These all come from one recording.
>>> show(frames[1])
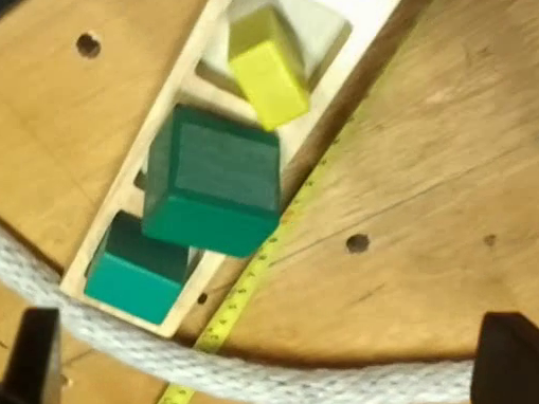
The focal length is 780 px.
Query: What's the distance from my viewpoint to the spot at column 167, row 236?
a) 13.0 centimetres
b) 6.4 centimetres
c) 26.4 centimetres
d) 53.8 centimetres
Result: c
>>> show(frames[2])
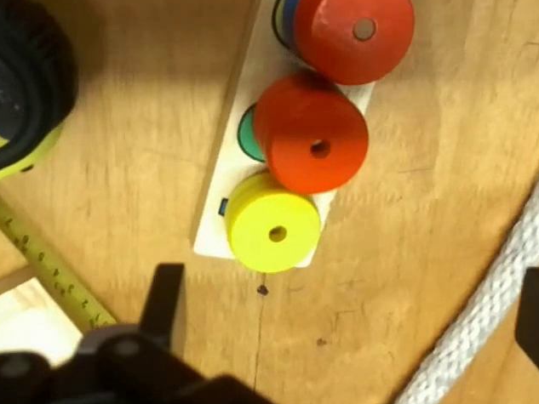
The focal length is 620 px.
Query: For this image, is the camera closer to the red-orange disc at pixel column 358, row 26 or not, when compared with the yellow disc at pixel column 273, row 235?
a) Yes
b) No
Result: a
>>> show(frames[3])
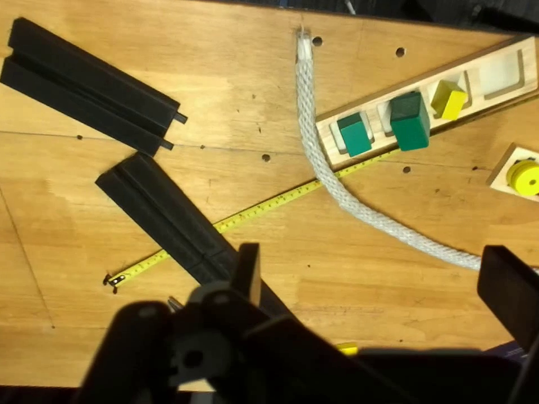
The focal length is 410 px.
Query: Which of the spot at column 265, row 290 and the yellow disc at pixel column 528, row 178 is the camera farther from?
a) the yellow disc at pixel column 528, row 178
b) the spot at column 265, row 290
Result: b
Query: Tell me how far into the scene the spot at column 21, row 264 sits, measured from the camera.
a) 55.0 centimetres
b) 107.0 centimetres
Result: a
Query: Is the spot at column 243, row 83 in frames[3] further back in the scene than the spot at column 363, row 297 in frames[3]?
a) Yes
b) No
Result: b
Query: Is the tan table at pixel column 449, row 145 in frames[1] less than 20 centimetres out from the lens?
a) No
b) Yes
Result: a
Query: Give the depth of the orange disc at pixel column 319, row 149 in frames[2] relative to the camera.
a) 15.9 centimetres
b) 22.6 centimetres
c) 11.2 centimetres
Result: b
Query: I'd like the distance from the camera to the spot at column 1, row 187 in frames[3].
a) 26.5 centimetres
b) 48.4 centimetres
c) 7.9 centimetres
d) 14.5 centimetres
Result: b
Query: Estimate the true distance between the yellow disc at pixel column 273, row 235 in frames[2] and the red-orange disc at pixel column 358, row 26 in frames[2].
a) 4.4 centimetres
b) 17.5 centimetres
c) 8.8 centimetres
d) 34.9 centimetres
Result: c
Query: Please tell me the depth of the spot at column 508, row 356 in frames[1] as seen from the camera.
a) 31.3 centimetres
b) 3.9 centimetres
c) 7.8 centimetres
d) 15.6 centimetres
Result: d
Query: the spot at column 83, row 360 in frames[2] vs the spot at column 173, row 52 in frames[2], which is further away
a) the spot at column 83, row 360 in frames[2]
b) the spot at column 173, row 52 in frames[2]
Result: b
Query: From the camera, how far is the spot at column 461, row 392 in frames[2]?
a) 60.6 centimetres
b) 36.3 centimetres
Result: b
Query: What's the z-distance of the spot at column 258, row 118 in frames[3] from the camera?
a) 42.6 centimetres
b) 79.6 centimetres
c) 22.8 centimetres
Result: a
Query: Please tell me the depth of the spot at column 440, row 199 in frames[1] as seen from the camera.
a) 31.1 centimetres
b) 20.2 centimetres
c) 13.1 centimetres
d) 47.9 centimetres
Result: a
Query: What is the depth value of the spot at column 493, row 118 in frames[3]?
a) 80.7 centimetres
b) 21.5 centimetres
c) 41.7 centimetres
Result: c
